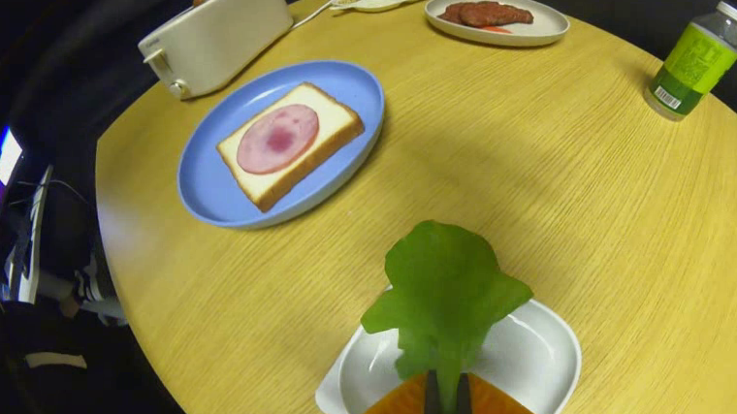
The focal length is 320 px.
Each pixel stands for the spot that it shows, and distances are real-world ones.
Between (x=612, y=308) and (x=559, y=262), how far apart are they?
0.057 meters

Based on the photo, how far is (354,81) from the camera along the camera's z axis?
0.969ft

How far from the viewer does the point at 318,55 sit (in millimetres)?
390

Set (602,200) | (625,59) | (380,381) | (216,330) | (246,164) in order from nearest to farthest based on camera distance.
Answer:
(380,381)
(602,200)
(216,330)
(246,164)
(625,59)

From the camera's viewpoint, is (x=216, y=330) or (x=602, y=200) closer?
(x=602, y=200)

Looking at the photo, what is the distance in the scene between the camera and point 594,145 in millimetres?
229

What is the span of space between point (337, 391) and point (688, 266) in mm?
289

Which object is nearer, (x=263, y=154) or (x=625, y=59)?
(x=263, y=154)

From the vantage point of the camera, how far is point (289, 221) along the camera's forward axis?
257 millimetres

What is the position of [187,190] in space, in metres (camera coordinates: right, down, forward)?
(-0.171, -0.025, 0.263)

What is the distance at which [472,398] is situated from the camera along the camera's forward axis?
0.099m

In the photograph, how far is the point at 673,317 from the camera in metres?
0.139

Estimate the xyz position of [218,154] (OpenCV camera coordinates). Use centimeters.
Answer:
(-15.8, -6.6, 30.1)

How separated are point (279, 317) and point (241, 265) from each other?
6.3 centimetres

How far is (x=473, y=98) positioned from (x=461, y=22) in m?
0.177

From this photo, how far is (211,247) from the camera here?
0.878 feet

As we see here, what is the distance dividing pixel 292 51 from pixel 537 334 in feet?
1.633

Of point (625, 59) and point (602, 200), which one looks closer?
point (602, 200)

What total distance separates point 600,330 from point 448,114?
9.62 inches

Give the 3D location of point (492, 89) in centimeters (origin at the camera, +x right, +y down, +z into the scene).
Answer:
(11.5, -14.2, 28.8)

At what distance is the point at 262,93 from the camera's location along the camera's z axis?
32.6cm

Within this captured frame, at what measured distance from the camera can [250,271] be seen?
0.244 m

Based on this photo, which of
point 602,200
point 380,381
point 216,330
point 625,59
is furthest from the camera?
point 625,59
